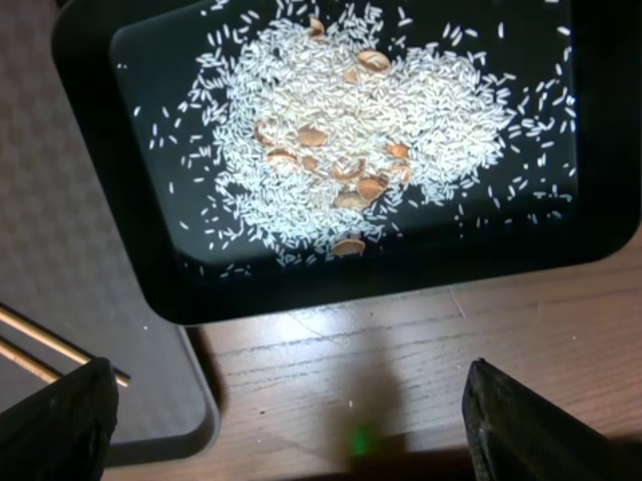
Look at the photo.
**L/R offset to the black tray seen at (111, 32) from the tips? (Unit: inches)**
4.0 to the left

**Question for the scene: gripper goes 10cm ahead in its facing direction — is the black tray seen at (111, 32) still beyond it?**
yes

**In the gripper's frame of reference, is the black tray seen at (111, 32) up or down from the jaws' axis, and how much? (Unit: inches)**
3.0 up

